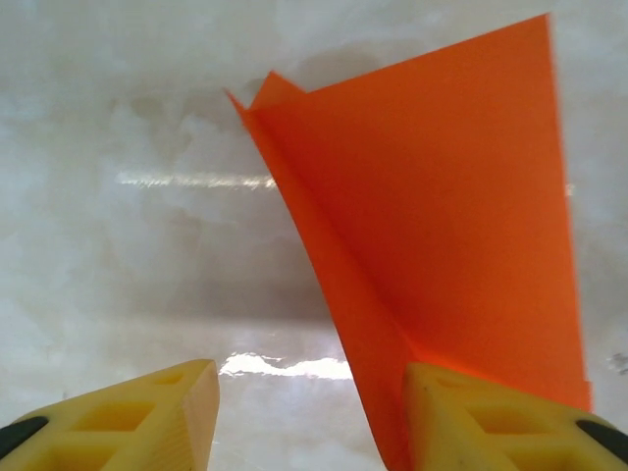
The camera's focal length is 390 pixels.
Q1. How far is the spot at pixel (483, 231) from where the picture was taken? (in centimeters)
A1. I'd estimate 11.3 cm.

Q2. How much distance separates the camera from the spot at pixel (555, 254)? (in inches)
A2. The spot at pixel (555, 254) sits about 4.5 in away.

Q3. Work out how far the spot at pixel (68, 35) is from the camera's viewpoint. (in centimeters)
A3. 11.1 cm from the camera.

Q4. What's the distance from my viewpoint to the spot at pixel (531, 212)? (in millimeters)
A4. I'd say 112 mm.

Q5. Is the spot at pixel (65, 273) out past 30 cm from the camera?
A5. Nope.

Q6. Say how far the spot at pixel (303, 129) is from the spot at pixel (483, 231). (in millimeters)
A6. Somewhere around 61 mm.

